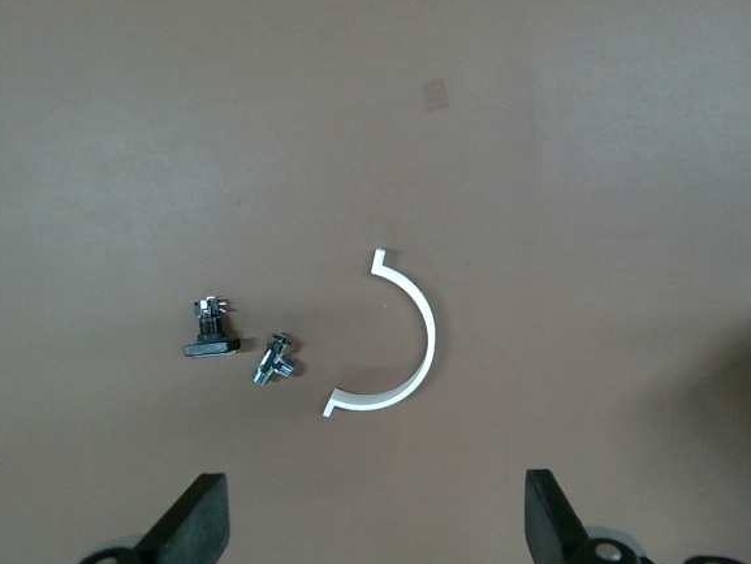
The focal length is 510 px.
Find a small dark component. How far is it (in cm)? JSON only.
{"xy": [212, 341], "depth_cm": 54.8}
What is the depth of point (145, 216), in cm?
54.6
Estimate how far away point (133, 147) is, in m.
0.533
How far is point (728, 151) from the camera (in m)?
0.499
